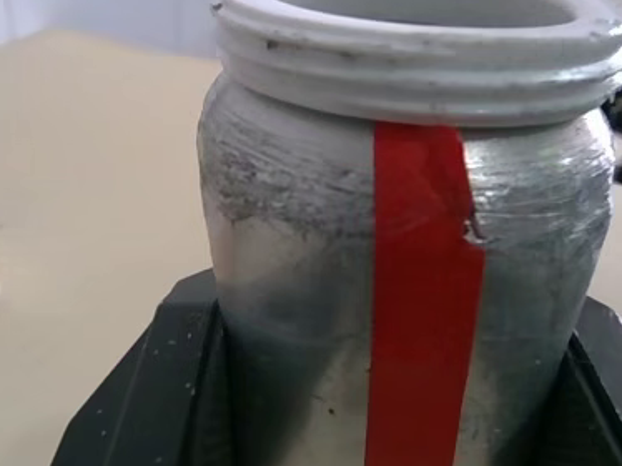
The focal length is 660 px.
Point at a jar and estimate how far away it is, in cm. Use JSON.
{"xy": [406, 343], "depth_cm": 6.2}
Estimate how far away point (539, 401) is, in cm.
7.1
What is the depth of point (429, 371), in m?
0.063
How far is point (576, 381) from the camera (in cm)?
6.9
